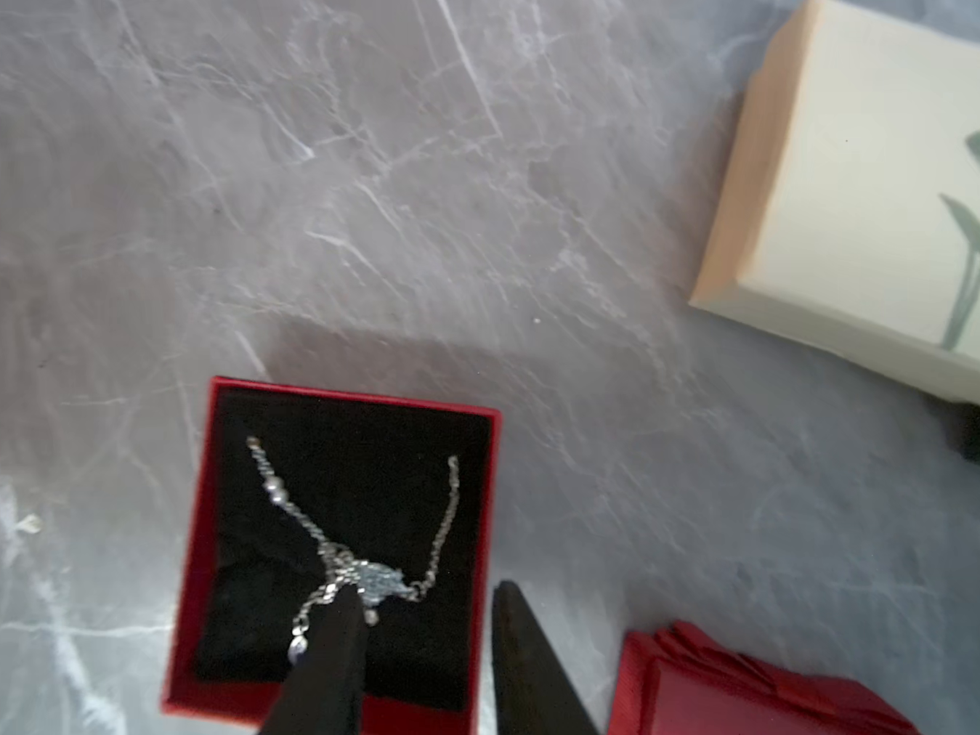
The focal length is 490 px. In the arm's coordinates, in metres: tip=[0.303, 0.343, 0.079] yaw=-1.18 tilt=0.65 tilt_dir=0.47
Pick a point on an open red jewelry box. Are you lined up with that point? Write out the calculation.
Open red jewelry box: at (197, 547)
Where the gripper would land if lowered vertically: (439, 554)
Gap right in the picture: about -0.065 m
Gap up in the picture: about 0.002 m
Picture right, in the arm's axes = (cos(yaw), sin(yaw)) = (cos(-1.18), sin(-1.18)) = (0.381, -0.925)
Picture up, in the arm's axes = (-sin(yaw), cos(yaw)) = (0.925, 0.381)
Move = gap right * picture right + gap up * picture up = -0.065 * (0.381, -0.925) + 0.002 * (0.925, 0.381) = (-0.023, 0.061) m
Target = tip + move = (0.303, 0.343) + (-0.023, 0.061) = (0.280, 0.404) m
Distance to move = sqrt((-0.023)^2 + 0.061^2) = 0.065 m
Lined up (within 0.02 m)? 0.065 >= 0.02, so no
